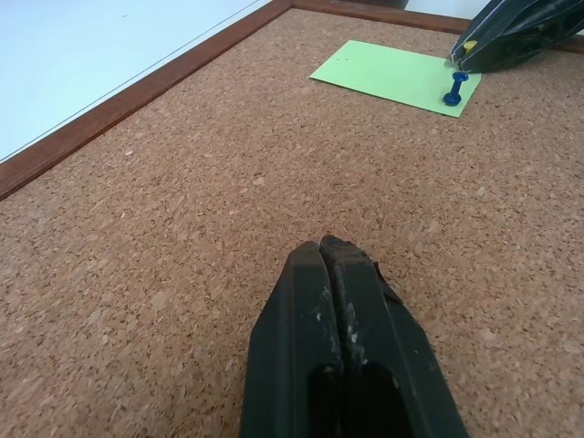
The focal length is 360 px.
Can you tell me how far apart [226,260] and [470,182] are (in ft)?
0.300

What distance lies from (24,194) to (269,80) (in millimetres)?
122

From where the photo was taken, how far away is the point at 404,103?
0.542 ft

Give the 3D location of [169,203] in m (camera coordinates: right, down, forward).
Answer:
(-0.046, -0.006, 0.132)

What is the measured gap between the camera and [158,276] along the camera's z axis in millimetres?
111

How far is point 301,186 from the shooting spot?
13.3cm

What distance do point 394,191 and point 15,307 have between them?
0.128 metres

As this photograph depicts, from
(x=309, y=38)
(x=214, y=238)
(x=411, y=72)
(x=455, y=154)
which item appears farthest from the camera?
(x=309, y=38)

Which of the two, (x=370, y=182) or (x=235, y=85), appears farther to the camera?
(x=235, y=85)

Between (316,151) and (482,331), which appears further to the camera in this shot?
(316,151)

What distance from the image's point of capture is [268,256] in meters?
0.114

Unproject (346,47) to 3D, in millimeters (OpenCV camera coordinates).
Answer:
(30, -99, 205)

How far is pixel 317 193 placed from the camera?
0.131m

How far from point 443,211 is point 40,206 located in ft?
0.486

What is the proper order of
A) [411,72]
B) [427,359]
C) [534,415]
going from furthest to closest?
1. [411,72]
2. [534,415]
3. [427,359]

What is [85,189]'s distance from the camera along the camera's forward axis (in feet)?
0.457

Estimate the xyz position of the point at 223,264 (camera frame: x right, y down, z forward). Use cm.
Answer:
(-2.2, 1.4, 11.3)

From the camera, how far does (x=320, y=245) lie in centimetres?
10.4

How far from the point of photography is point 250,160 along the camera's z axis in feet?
0.475

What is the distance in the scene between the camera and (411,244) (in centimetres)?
11.4

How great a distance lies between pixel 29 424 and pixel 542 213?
0.161 m

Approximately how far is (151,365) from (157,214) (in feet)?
0.178

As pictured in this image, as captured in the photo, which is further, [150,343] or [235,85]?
[235,85]
